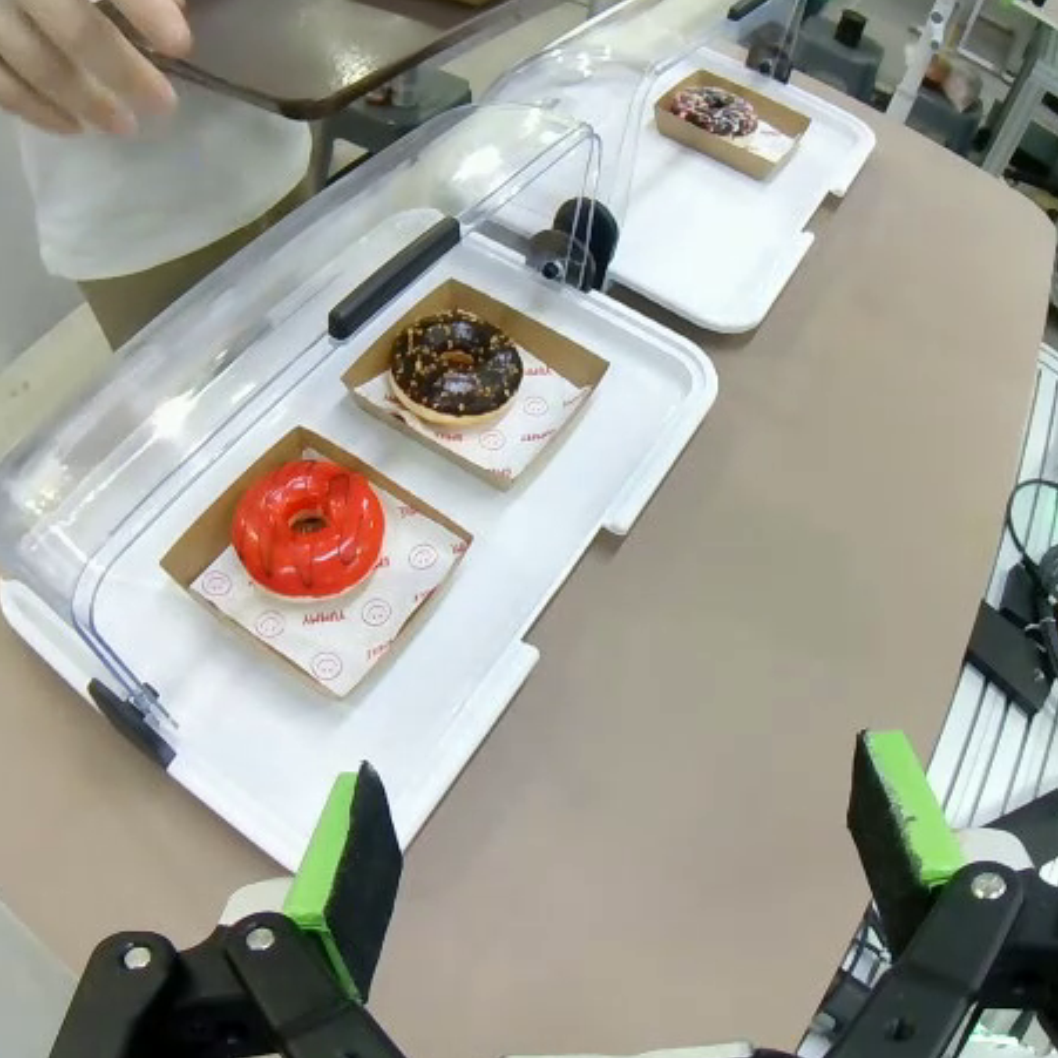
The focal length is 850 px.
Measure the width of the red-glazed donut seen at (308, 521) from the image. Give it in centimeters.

roughly 9.0 cm

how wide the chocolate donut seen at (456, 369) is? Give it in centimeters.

roughly 9.2 cm

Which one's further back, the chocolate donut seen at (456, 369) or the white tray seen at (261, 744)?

the chocolate donut

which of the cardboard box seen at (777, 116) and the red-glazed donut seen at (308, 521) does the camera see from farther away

the cardboard box

